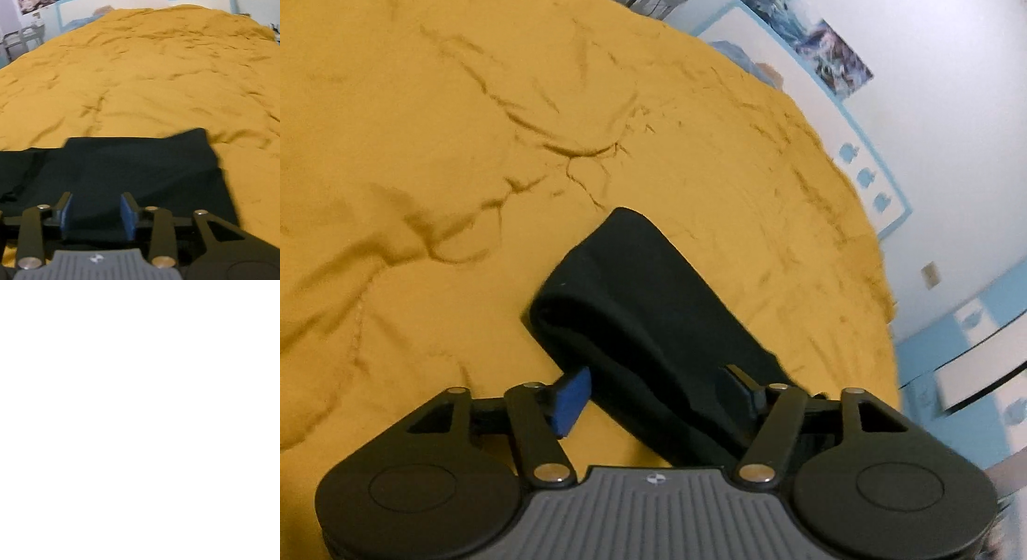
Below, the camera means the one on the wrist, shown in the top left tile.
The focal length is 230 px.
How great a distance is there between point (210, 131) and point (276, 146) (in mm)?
114

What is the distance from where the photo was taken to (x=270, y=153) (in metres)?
0.30

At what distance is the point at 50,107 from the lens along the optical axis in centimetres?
57.2

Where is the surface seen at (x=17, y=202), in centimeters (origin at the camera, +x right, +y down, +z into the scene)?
(-13.8, 7.2, 22.5)

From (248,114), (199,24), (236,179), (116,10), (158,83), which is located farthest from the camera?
(116,10)

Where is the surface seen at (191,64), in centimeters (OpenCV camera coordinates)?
(17.3, -23.9, 69.9)

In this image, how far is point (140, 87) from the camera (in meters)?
0.59

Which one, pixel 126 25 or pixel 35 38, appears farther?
pixel 35 38

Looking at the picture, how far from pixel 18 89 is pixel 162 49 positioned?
62.8 cm

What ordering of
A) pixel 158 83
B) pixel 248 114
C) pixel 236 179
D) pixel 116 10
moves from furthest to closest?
pixel 116 10
pixel 158 83
pixel 248 114
pixel 236 179

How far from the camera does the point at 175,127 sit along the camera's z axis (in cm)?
40.3

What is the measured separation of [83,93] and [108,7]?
1.61 metres

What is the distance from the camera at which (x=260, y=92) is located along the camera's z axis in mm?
481

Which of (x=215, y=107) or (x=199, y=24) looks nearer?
(x=215, y=107)

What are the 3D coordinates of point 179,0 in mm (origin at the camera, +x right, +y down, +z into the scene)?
(390, -1182, 1679)

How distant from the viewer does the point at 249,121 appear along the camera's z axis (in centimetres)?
37.9

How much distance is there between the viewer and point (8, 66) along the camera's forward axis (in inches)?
41.65

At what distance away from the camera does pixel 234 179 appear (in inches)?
10.36

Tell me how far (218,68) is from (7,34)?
6.689 feet

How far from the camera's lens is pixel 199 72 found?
62.5 centimetres

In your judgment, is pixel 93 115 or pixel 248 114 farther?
pixel 93 115

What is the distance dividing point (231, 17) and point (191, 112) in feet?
3.82

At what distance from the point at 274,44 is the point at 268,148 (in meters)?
0.90
